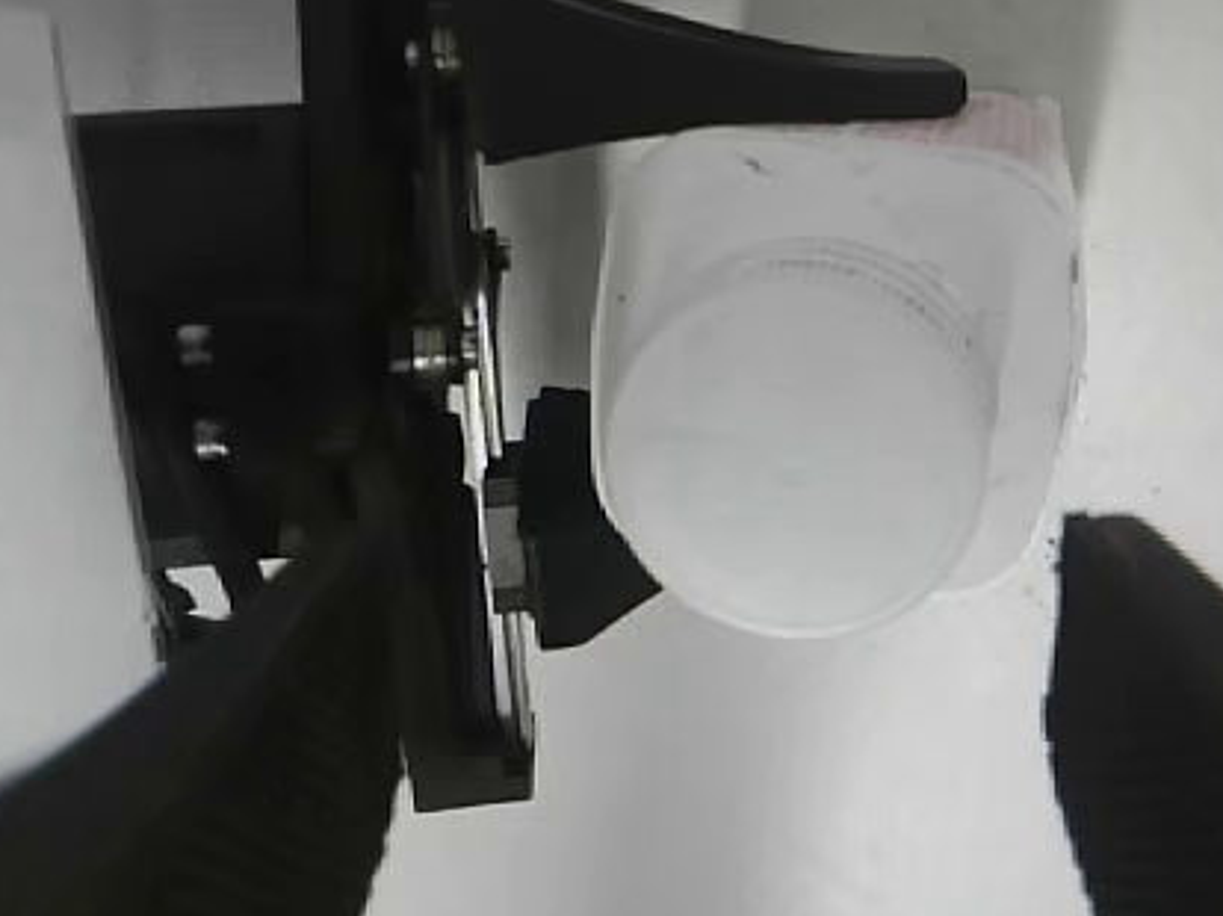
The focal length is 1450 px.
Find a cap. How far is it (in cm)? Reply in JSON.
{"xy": [796, 424], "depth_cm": 14.2}
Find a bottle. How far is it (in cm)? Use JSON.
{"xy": [1029, 302], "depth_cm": 16.2}
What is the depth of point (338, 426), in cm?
17.5
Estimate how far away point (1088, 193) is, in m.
0.257
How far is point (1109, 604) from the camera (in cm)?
10.4
